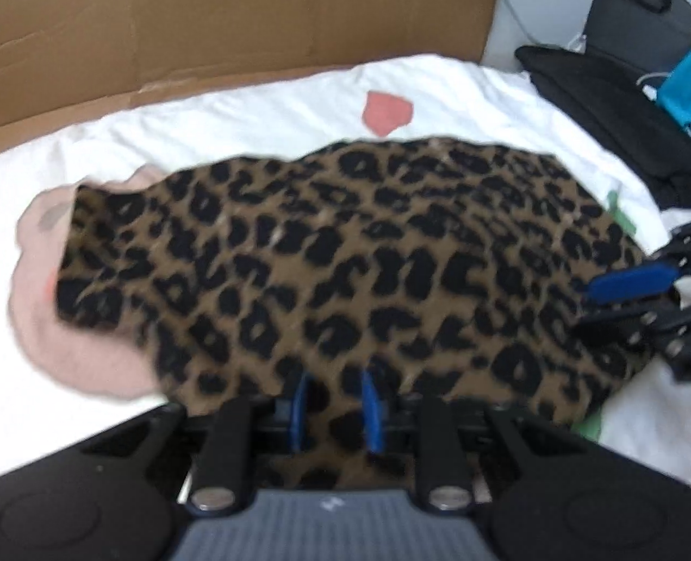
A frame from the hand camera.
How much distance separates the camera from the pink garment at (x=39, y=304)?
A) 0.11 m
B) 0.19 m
B
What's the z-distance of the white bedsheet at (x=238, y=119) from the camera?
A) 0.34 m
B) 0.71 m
A
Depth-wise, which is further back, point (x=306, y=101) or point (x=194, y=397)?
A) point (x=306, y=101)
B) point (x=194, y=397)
A
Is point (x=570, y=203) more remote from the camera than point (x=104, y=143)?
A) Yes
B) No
B
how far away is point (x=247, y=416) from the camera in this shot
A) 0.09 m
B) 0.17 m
A
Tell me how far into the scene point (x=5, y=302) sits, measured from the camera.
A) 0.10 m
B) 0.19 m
B
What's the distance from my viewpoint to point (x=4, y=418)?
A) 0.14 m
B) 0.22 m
A
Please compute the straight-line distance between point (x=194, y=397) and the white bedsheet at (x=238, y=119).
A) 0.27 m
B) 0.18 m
A
